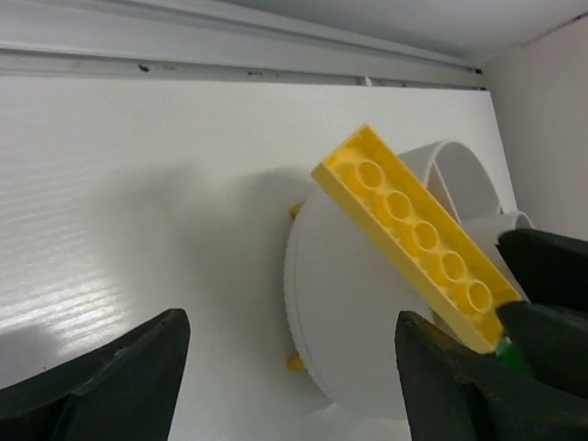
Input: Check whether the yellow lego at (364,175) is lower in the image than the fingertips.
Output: No
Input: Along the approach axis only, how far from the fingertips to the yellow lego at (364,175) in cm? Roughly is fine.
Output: 6 centimetres
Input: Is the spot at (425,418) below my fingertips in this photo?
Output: Yes
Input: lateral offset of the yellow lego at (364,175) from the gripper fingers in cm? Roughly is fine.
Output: Right by 3 centimetres
